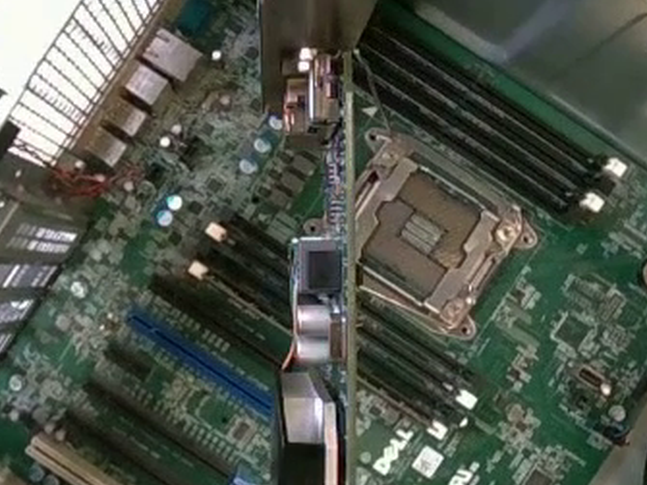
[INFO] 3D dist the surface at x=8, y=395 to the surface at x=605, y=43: 322 mm
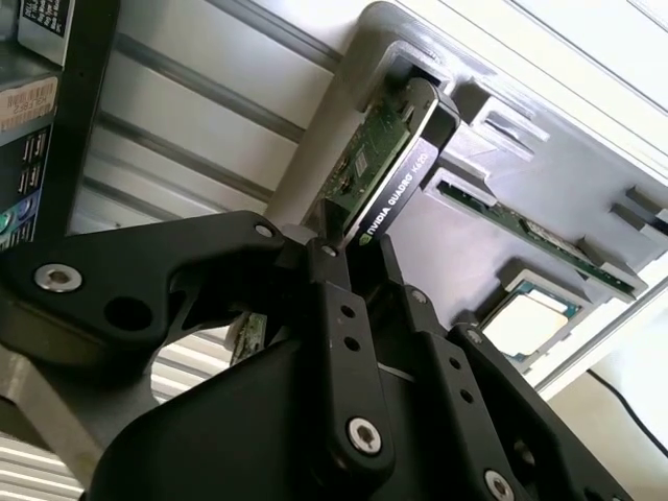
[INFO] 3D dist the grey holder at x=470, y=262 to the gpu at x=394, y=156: 136 mm
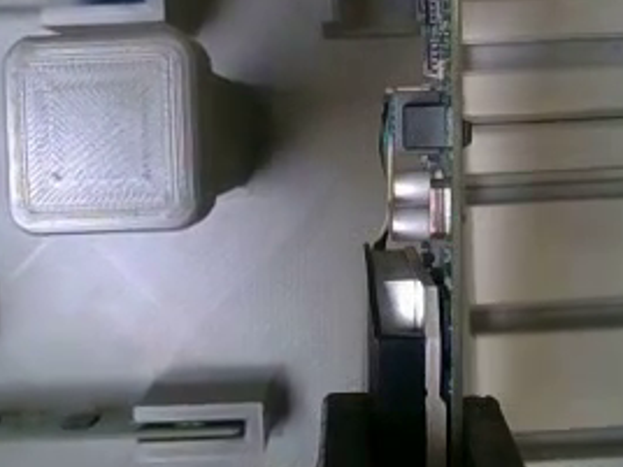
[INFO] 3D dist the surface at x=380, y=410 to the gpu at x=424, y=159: 43 mm
